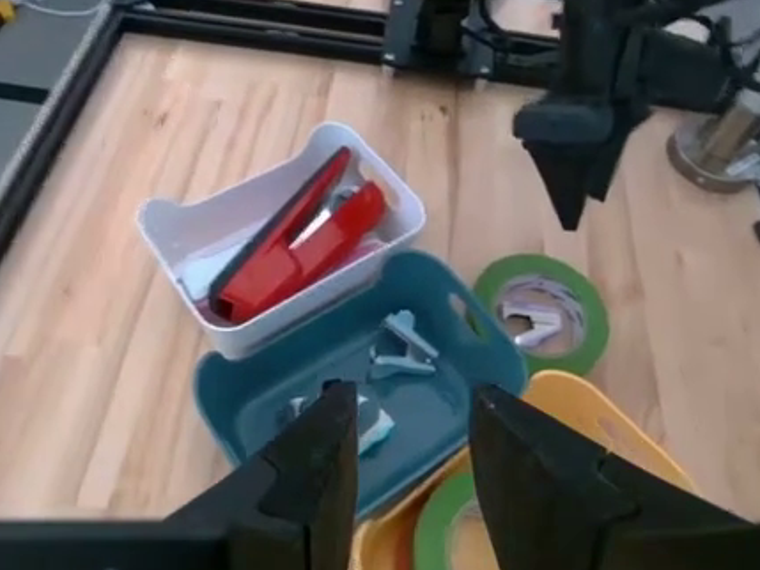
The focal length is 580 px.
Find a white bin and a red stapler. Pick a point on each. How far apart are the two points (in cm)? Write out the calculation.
White bin: pixel (195, 234), depth: about 47.9 cm
Red stapler: pixel (307, 241), depth: about 44.6 cm
Offset across the image: about 9.7 cm
Depth offset = 47.9 - 44.6 = 3.3 cm
Distance = sqrt(offset across the image^2 + depth offset^2) = sqrt(9.7^2 + 3.3^2) = 10.2 cm
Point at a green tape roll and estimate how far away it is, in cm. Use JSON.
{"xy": [530, 271], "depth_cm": 50.8}
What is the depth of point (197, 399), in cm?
36.1
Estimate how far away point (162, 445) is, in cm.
42.8
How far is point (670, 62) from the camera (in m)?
0.370
